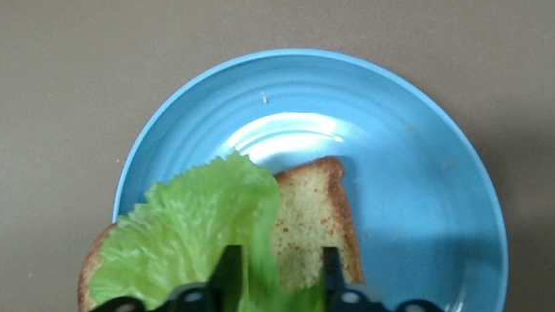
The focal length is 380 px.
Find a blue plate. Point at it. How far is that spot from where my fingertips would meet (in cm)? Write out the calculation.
Where the fingertips would meet: at (282, 269), depth ~ 16.4 cm
Blue plate: at (289, 107), depth ~ 19.9 cm
Ahead = object depth - fingertip depth = 19.9 - 16.4 = 3.5 cm
Right of the fingertips ~ 0.1 cm
Down from the fingertips ~ -7.3 cm
Total distance = sqrt(ahead**2 + right**2 + down**2) = sqrt(3.5**2 + 0.1**2 + (-7.3)**2) = 8.1 cm
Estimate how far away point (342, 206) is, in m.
0.182
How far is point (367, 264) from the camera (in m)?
0.198
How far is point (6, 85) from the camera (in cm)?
24.8
